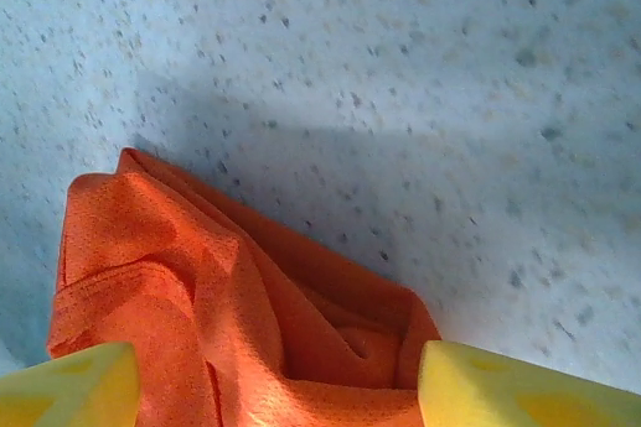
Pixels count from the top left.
(1) Compute the distance between the fingertips and the bright orange soft-cloth t-shirt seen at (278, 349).
Solution: roughly 2.3 cm
